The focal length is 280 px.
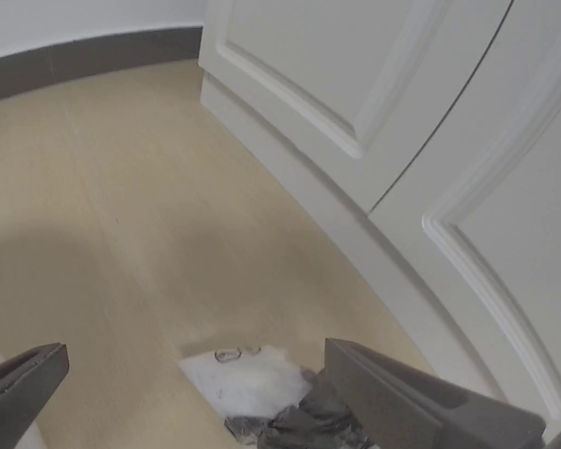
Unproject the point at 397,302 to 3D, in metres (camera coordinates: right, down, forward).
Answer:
(0.162, 0.105, 0.383)

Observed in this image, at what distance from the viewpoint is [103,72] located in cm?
50.0

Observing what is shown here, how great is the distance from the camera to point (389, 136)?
0.974 feet

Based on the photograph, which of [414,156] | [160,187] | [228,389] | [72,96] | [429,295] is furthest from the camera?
[72,96]

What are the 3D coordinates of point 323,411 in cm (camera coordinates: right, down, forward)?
(3.0, 10.7, 15.1)

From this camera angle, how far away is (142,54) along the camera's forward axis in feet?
1.776

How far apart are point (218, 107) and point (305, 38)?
0.249m

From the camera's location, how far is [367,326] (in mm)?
374

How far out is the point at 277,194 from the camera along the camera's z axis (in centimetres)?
45.4

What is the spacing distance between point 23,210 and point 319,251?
0.425 m

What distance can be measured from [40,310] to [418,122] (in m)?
0.441

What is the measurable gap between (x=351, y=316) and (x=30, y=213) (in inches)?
17.86

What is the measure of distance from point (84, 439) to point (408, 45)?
47.8 cm

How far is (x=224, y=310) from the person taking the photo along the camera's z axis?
1.026 feet

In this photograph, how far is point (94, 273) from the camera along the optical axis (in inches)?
10.70

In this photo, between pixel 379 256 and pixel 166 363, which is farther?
pixel 379 256

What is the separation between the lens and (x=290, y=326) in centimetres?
33.4

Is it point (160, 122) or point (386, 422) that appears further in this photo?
point (160, 122)

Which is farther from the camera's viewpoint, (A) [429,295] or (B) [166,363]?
(A) [429,295]

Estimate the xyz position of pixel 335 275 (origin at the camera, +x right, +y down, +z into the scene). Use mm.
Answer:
(78, 70, 402)

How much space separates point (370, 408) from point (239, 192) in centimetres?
37.6

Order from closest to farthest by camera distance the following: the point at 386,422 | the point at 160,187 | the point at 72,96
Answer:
the point at 386,422 → the point at 160,187 → the point at 72,96

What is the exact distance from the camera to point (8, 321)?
19.7 centimetres
